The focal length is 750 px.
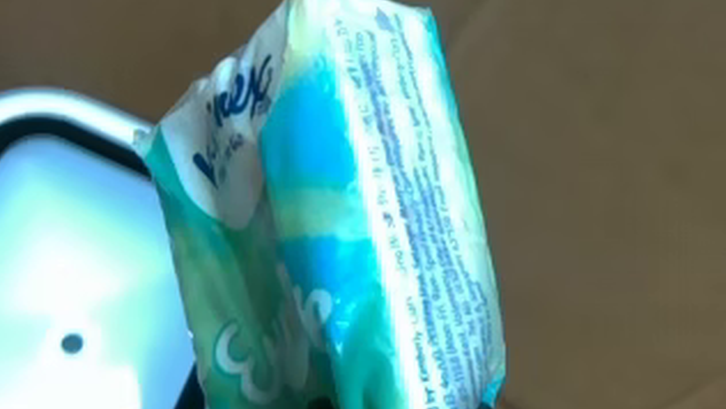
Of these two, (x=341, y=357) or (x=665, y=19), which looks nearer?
(x=341, y=357)

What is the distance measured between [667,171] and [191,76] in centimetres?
15.3

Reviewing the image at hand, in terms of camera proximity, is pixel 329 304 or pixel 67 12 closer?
pixel 329 304

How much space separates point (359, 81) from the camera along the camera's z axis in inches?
3.50

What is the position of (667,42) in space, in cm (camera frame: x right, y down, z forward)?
(7.7, -4.1, 18.0)

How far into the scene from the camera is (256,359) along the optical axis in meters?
0.099

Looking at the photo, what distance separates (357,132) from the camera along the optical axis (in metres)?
0.085

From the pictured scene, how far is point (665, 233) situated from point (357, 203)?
165 millimetres

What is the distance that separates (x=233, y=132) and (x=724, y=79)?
0.139m

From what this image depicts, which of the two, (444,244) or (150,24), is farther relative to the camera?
(150,24)

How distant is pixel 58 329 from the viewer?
0.560ft

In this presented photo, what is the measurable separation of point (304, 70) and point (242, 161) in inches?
0.63

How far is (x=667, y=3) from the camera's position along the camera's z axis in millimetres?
173

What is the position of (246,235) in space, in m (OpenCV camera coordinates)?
(-0.014, 0.004, 0.097)

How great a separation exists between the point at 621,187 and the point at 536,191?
26 millimetres

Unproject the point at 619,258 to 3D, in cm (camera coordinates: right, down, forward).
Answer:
(8.2, 1.7, 23.2)

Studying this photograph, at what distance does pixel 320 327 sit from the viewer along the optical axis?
83 millimetres

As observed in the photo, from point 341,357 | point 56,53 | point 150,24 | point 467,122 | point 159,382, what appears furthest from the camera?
point 56,53

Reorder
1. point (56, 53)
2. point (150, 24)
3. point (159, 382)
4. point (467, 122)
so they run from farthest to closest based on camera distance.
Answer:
point (56, 53), point (150, 24), point (467, 122), point (159, 382)

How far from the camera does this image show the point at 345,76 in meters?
0.087

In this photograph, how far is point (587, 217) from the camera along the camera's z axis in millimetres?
227

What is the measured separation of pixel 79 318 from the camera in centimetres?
17.3
